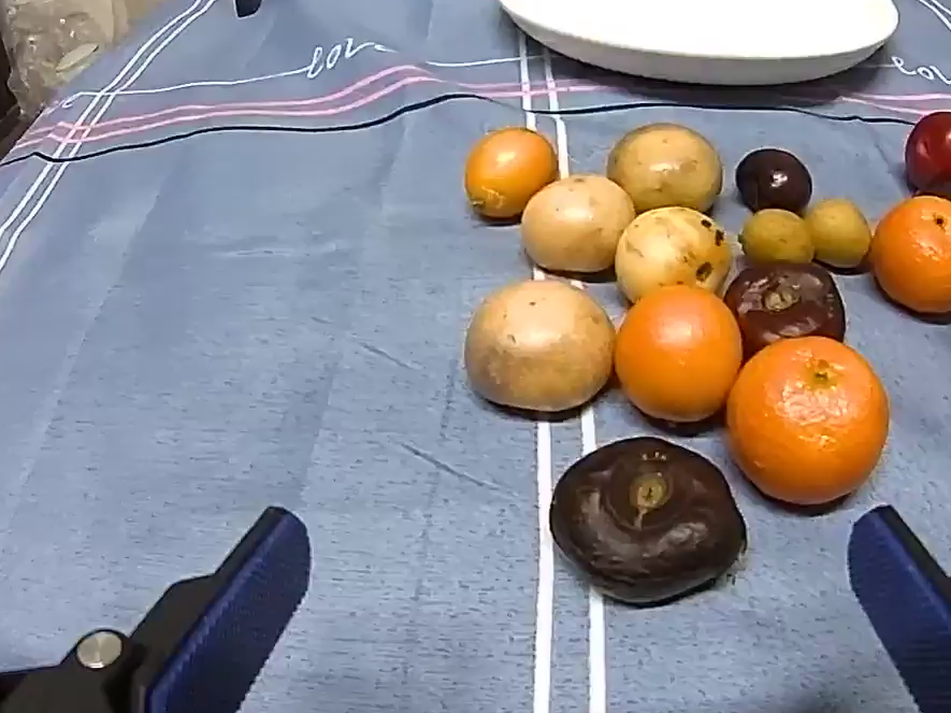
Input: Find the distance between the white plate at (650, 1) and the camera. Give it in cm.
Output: about 40.9 cm
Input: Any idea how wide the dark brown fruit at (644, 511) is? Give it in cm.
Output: about 4.4 cm
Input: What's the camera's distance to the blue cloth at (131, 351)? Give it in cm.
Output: about 22.0 cm
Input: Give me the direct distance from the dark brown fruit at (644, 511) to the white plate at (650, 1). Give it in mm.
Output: about 366 mm
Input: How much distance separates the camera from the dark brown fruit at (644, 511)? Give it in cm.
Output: about 15.6 cm
